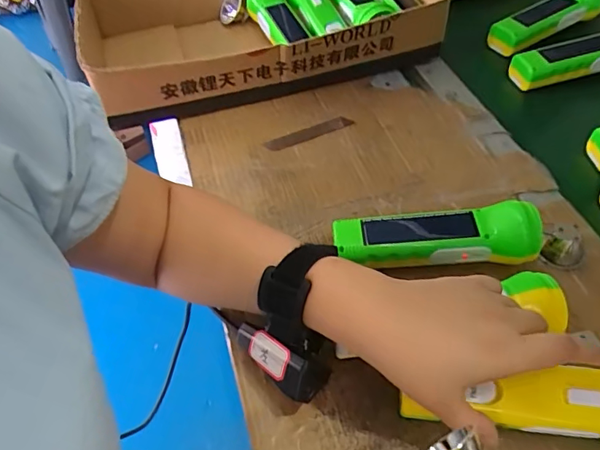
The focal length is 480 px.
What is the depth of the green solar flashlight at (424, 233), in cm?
40.9
